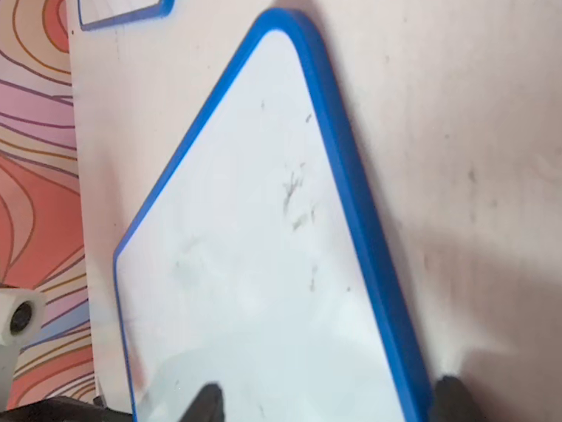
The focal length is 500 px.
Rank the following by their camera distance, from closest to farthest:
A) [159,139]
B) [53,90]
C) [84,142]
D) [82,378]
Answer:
[159,139] < [84,142] < [53,90] < [82,378]

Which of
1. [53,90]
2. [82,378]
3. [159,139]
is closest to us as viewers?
[159,139]

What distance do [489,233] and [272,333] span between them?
0.103m

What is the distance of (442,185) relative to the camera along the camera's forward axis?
0.095 meters

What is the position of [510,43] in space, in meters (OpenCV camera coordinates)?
(0.037, -0.025, 0.074)

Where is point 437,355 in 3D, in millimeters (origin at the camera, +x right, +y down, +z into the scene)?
(34, 28, 109)

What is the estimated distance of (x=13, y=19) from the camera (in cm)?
64.1

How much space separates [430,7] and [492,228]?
0.040 metres

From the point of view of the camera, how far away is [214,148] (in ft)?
0.647

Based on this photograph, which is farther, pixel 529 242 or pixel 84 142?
pixel 84 142

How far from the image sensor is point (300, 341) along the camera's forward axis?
15.9cm

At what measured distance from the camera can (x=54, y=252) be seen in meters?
0.724

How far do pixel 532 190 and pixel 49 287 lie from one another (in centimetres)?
74.6

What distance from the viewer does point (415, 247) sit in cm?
10.7

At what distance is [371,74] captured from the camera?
10.7cm

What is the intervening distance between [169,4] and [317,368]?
17.0 cm

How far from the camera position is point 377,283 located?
0.383 feet

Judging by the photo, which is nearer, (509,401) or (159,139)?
(509,401)

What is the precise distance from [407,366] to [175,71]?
18.1 centimetres

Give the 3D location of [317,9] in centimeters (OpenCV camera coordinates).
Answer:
(0.9, -4.9, 12.2)

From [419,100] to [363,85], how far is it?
19mm

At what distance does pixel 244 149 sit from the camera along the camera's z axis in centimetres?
17.1
